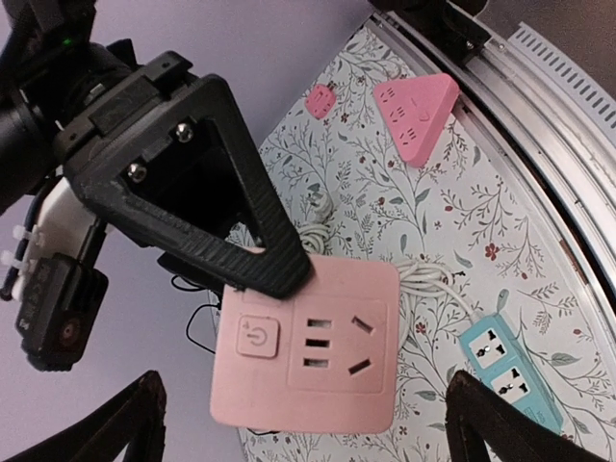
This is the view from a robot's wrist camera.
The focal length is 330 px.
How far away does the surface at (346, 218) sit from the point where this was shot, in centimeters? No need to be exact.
Looks like 52 centimeters.
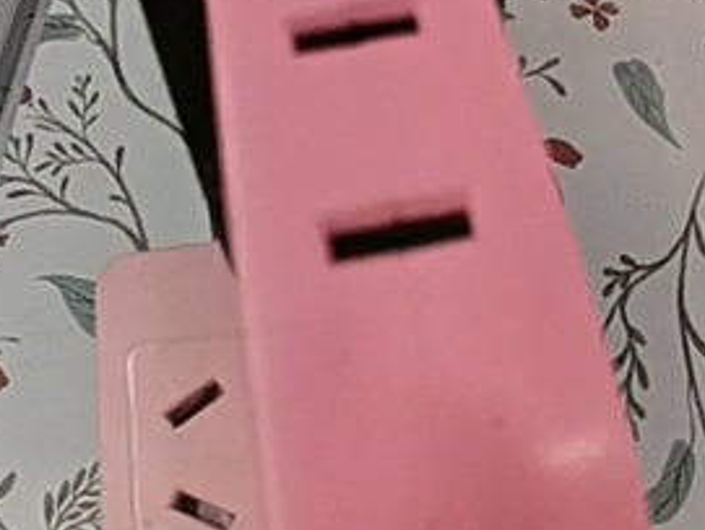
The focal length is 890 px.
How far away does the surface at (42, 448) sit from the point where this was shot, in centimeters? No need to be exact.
Looks like 20 centimeters.
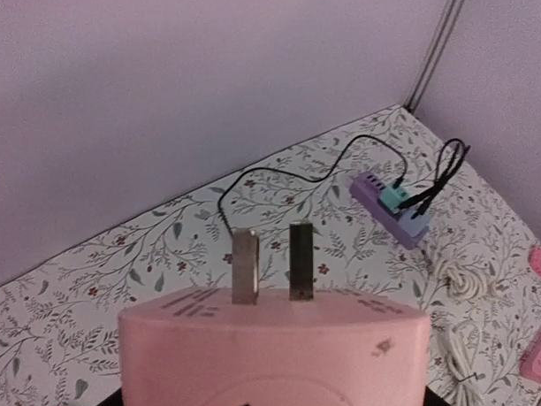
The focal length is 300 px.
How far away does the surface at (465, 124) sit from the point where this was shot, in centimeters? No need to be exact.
Looks like 66 centimeters.
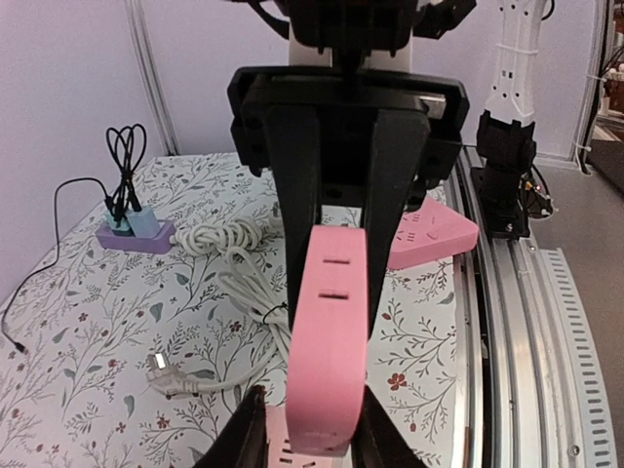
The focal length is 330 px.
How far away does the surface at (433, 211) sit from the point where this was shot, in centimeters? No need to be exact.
Looks like 44 centimeters.
